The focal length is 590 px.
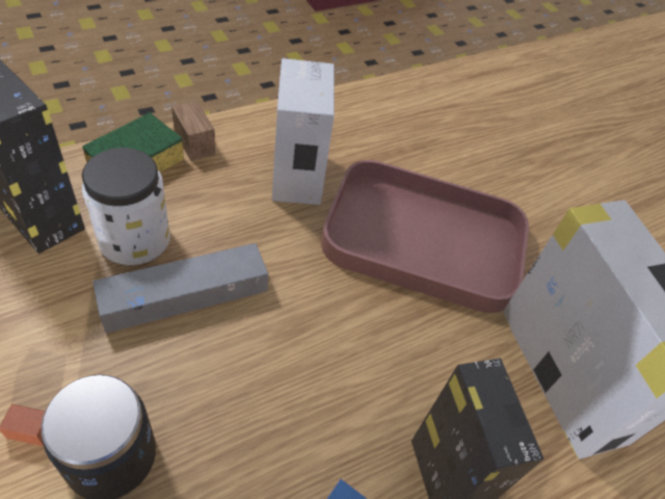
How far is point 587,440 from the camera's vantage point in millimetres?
600

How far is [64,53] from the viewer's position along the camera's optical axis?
7.651ft

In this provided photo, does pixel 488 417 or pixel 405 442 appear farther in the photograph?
pixel 405 442

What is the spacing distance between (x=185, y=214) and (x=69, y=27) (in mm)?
2087

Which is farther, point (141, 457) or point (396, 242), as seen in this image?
point (396, 242)

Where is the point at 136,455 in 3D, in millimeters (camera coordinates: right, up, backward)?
(-166, -175, -505)

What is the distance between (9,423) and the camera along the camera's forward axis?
1.798ft

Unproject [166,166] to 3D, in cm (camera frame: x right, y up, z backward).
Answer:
(-22.3, 11.1, -80.1)

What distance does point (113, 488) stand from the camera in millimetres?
516

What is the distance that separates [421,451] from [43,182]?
0.481 m

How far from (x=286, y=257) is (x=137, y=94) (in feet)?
5.730

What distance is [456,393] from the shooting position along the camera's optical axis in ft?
1.596

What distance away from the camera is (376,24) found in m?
2.739

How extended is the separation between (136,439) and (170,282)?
196 millimetres

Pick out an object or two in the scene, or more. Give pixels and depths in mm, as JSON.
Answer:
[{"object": "jar", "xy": [99, 437], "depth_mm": 482}, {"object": "box", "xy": [475, 436], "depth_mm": 460}]

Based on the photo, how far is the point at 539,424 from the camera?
25.17 inches

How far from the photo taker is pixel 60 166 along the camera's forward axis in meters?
0.639
